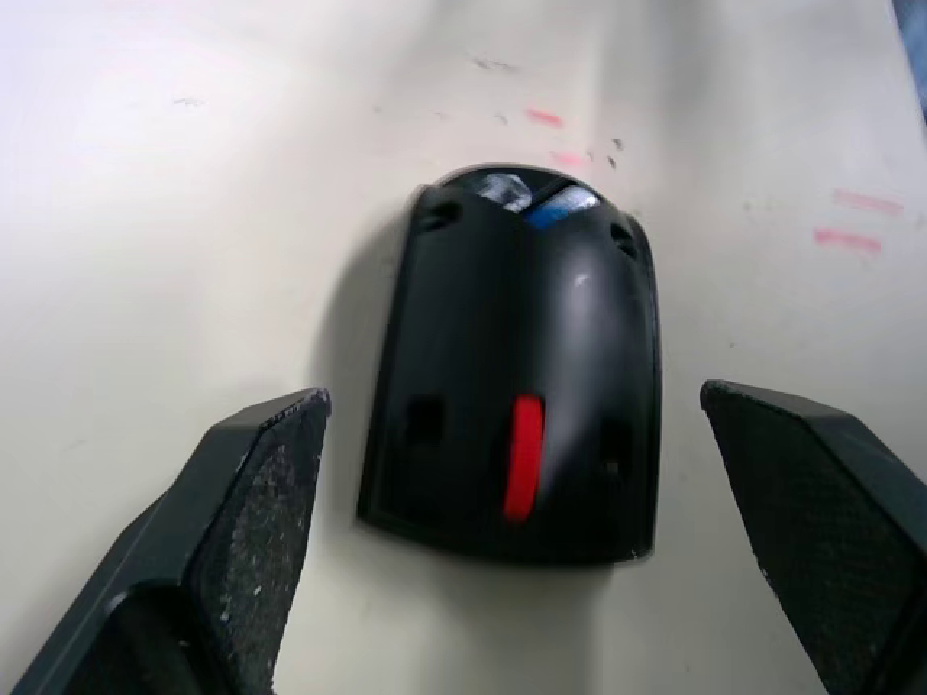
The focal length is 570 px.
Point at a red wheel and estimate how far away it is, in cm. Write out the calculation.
Position in the image: (525, 456)
Opposite edges: (518, 522), (530, 395)
Apparent span = √((530 - 518)² + (522 - 395)²) = 128 px
Real span ≈ 2.4 cm
Distance = focal length × real span / apparent span = 570 × 2.4 / 128 = 10.7 cm
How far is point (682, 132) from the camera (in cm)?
20.0
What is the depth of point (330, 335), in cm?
14.3
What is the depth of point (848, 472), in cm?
6.5
